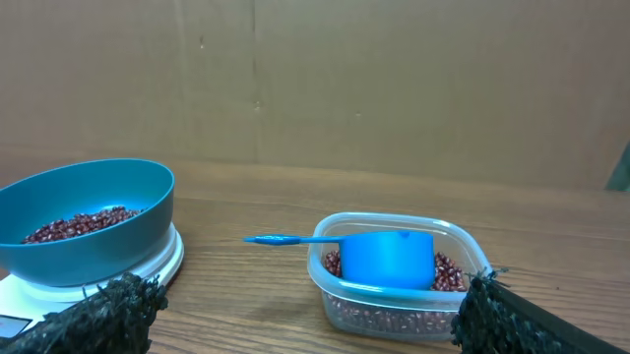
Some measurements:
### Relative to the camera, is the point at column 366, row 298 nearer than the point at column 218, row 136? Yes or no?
Yes

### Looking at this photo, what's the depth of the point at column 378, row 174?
632 mm or so.

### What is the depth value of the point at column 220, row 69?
It's about 593 mm away.

